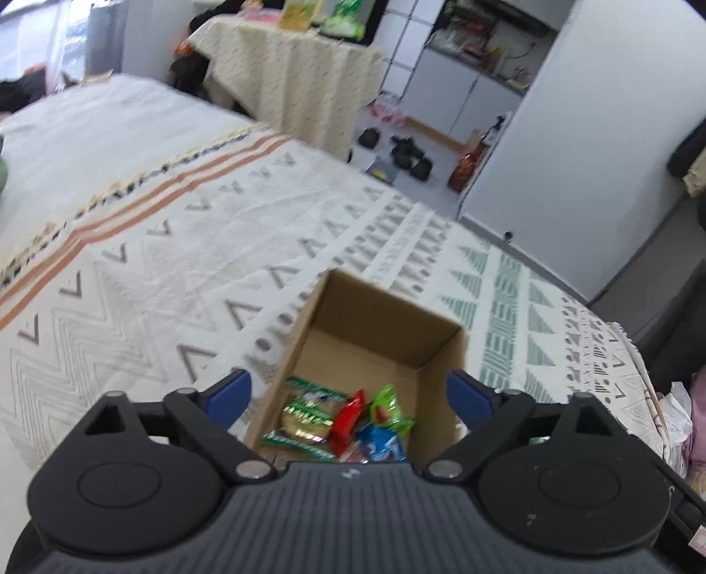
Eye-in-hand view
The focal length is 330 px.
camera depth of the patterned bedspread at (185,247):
39.7 cm
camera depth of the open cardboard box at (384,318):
33.0 cm
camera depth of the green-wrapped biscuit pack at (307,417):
27.6 cm
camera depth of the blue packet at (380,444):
27.1 cm
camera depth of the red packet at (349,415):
29.0 cm
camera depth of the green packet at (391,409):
29.8 cm
